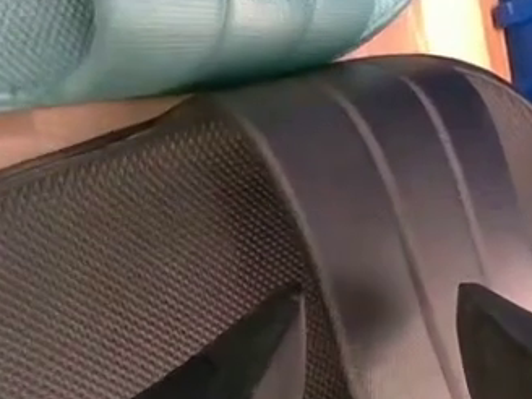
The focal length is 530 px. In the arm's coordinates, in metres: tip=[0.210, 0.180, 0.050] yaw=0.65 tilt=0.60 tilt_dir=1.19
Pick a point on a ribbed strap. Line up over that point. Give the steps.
Ribbed strap: pixel (386, 234)
Where the gripper would land: (387, 304)
Gap right in the image ≈ 0.002 m
Gap up in the image ≈ 0.015 m
Image right, in the arm's axes = (cos(yaw), sin(yaw)) = (cos(0.65), sin(0.65)) = (0.796, 0.605)
Image up, in the arm's axes = (-sin(yaw), cos(yaw)) = (-0.605, 0.796)
Move = gap right · image right + gap up · image up = 0.002 · (0.796, 0.605) + 0.015 · (-0.605, 0.796) = (-0.007, 0.013) m
Target = tip + move = (0.210, 0.180) + (-0.007, 0.013) = (0.203, 0.193) m
Distance to move = √((-0.007)² + 0.013²) = 0.015 m
Lined up already (within 0.02 m)? 0.015 < 0.02, so yes
